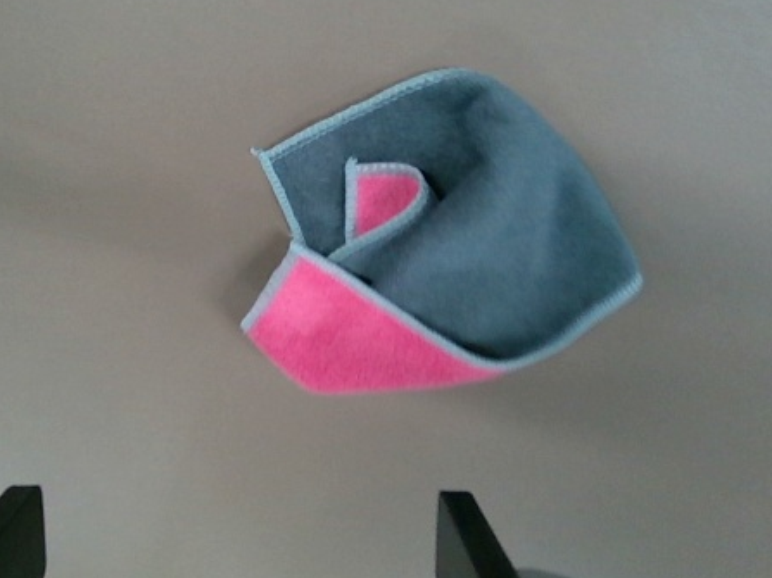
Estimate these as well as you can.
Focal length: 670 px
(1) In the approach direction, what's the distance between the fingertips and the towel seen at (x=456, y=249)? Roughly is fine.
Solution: Roughly 16 cm.
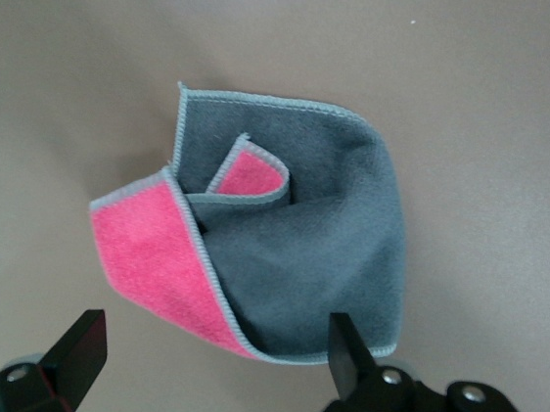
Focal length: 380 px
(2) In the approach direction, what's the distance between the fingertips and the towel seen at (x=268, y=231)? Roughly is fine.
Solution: Roughly 5 cm.
